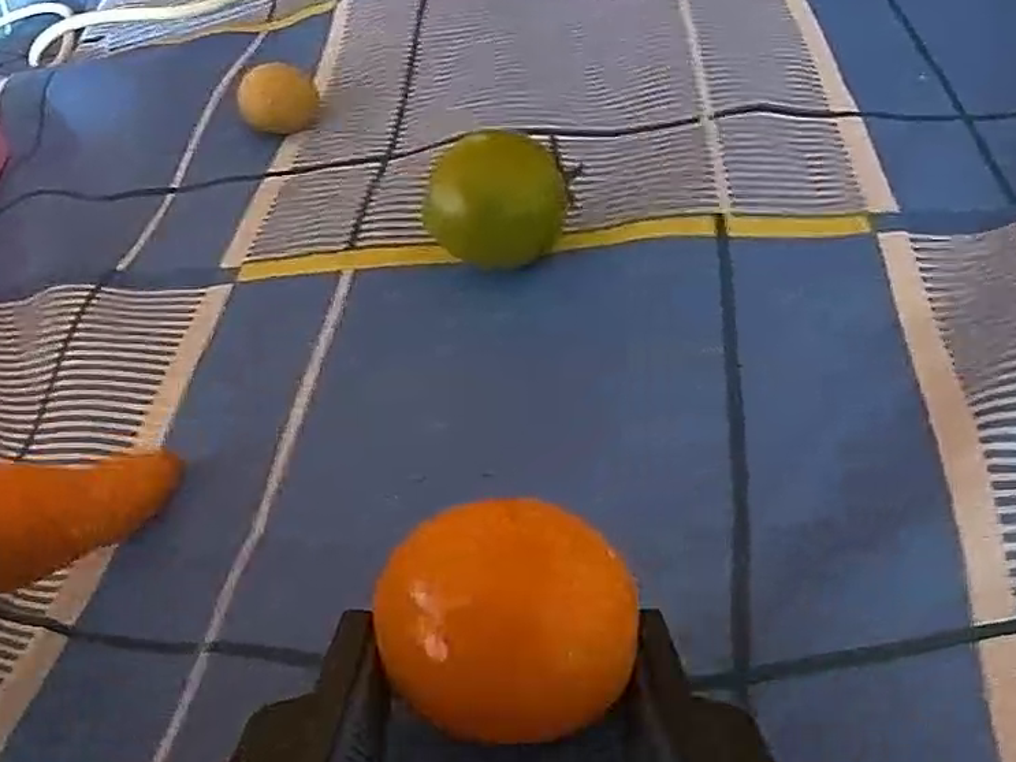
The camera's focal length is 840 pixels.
- In this wrist-camera shot, is the orange near (505, 610) to the right or the left of the small tan fruit near (278, 97)?
a: left
b: right
- b
- Given a 80 mm finger opening, is the orange near (505, 610) too wide?
a: Yes
b: No
- b
- If the robot picked up the small tan fruit near (278, 97), which horizontal direction would it need to carry it to reach the green lime?
a: left
b: right
- b
